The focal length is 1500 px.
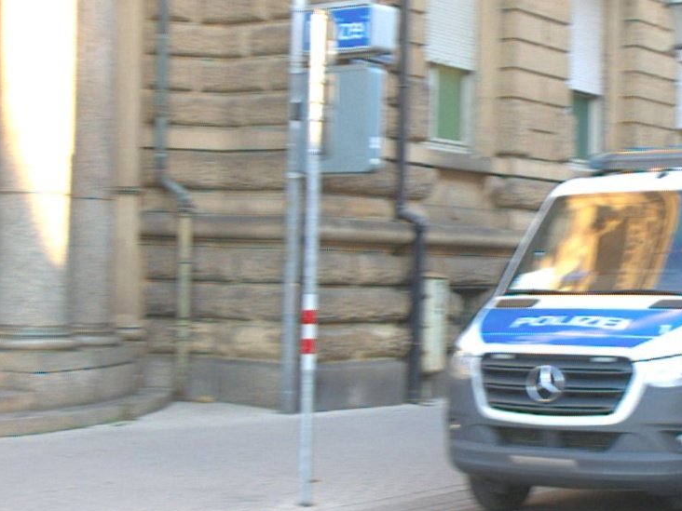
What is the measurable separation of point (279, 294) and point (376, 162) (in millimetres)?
2116

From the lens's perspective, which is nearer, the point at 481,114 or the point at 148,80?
the point at 148,80

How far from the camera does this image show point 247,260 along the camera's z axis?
16512mm

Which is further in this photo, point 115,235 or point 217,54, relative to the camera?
point 217,54

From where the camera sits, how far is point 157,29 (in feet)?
55.1

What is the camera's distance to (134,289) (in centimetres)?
1644

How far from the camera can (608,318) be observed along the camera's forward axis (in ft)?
29.8

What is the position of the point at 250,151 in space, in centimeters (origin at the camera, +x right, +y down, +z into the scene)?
(-99, -109, 1662)

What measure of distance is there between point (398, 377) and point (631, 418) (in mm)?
8395

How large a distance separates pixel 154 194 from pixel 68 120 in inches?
107

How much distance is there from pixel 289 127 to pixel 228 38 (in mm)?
1228

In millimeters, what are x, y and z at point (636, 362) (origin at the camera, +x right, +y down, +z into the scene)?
(1730, 599, 8722)

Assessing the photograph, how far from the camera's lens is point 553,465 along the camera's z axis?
892 centimetres

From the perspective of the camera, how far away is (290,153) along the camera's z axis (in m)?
16.4

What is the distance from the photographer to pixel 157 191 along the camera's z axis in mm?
16812

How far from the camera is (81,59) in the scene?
14.9 m

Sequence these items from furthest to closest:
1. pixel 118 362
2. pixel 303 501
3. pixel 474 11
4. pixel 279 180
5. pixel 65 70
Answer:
pixel 474 11 → pixel 279 180 → pixel 118 362 → pixel 65 70 → pixel 303 501

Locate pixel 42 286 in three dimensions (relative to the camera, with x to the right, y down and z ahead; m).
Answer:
(-2.74, 0.27, 14.07)

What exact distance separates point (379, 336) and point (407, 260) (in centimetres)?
117

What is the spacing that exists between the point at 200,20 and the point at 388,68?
84.9 inches

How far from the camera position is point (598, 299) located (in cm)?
953

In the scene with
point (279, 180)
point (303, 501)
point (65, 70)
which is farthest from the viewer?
point (279, 180)

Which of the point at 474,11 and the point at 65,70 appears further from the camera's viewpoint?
the point at 474,11
